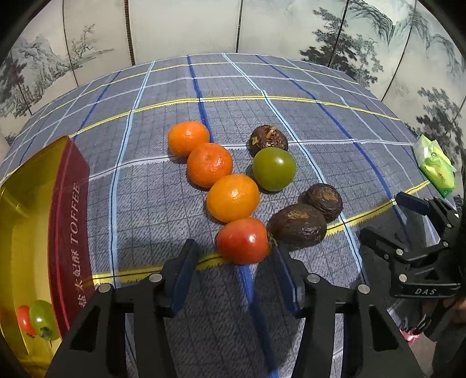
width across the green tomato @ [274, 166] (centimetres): 3.5
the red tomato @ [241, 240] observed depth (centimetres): 10.3
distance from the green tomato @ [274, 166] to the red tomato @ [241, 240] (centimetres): 6.4
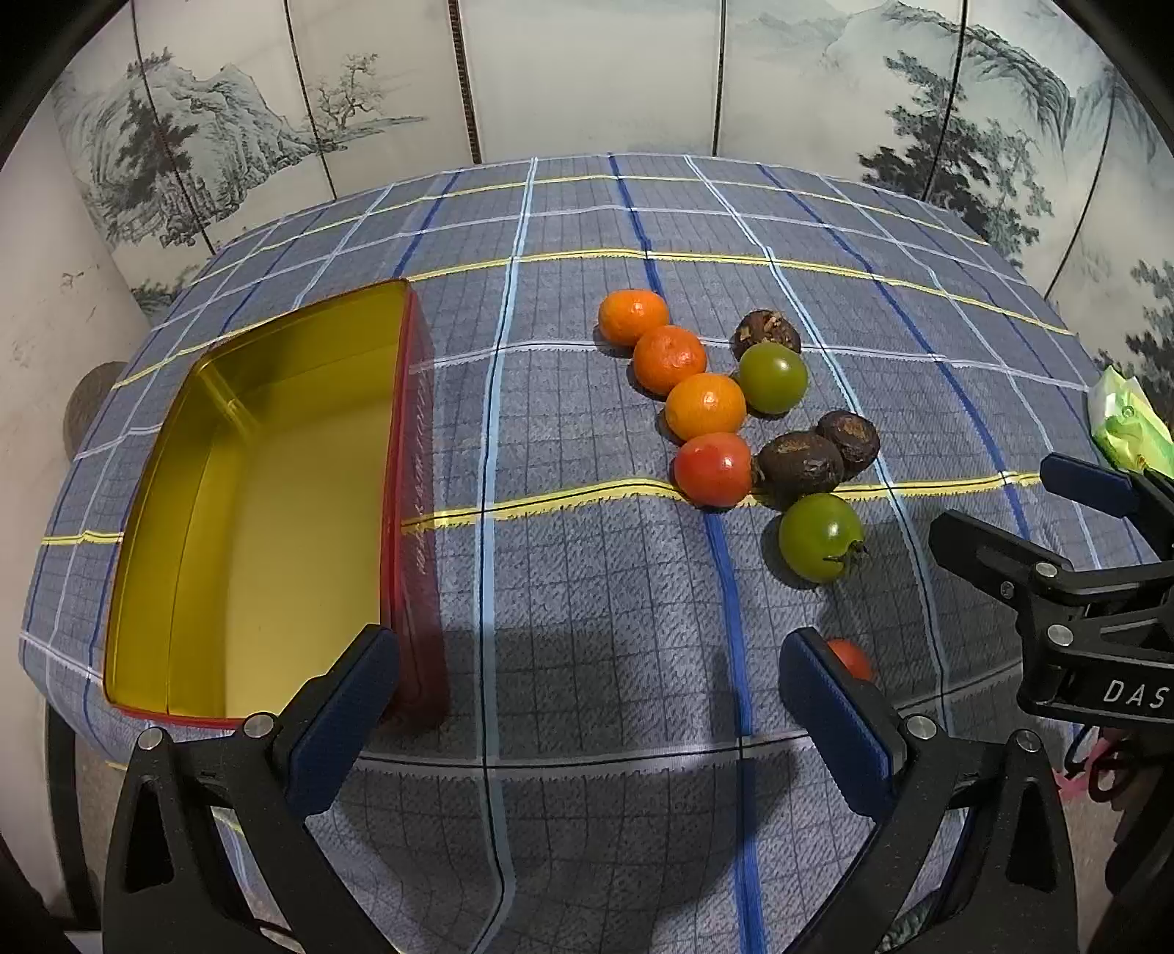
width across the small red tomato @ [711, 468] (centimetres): 3.2
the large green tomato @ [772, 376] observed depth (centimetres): 20.0
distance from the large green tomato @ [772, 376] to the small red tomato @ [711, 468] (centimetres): 6.6
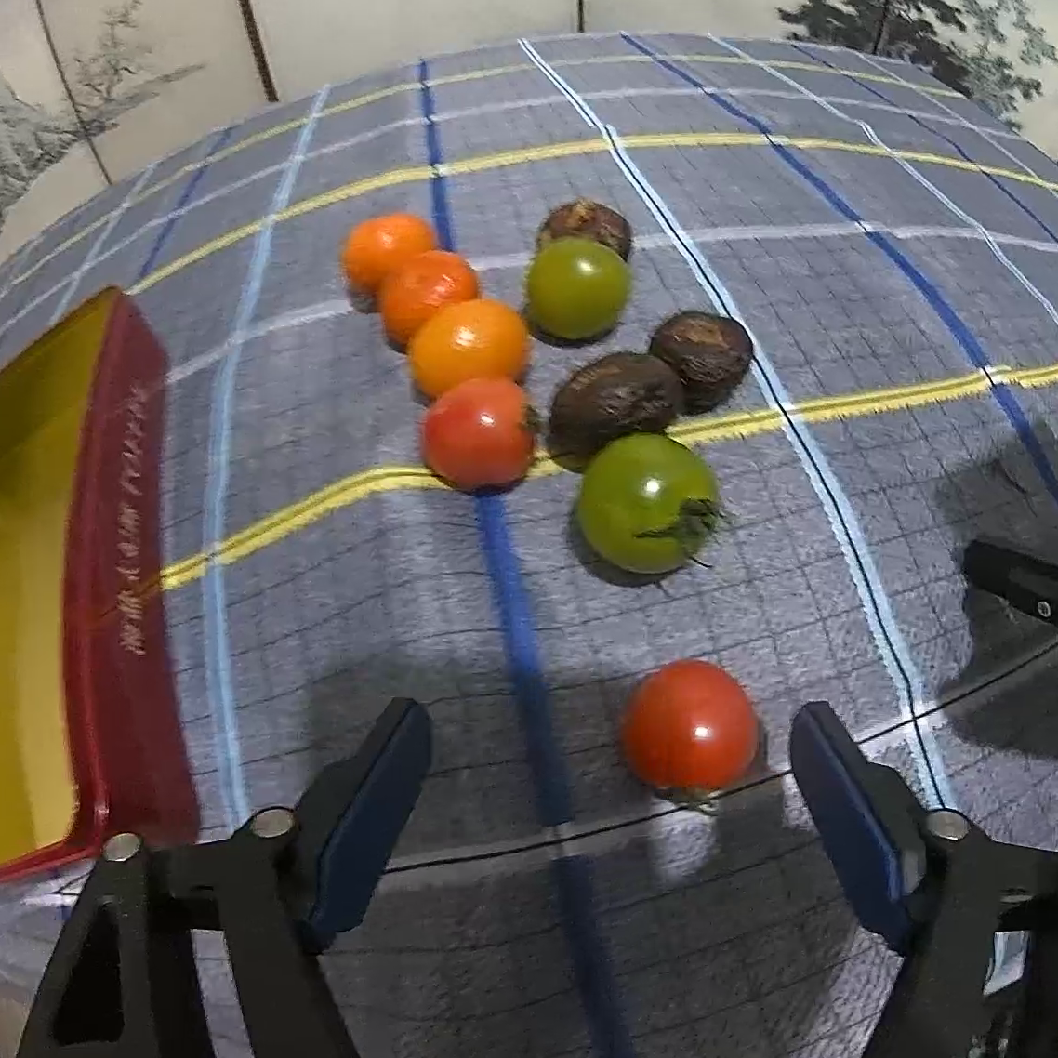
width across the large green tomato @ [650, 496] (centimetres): 3.5
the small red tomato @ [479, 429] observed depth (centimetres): 15.0
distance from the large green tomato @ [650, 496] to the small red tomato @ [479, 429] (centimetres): 5.2
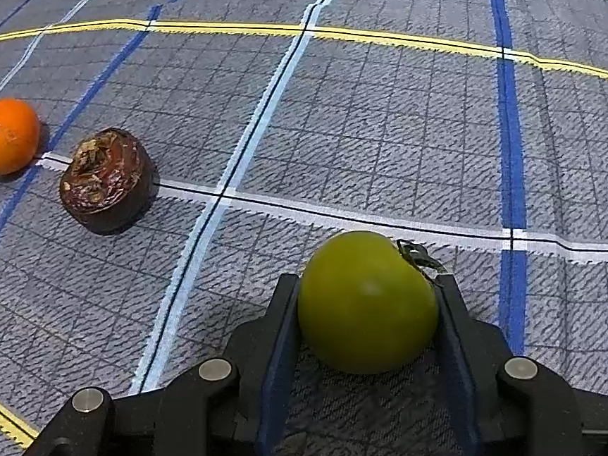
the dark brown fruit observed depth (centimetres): 13.4
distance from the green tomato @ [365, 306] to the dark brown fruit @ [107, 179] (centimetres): 10.3
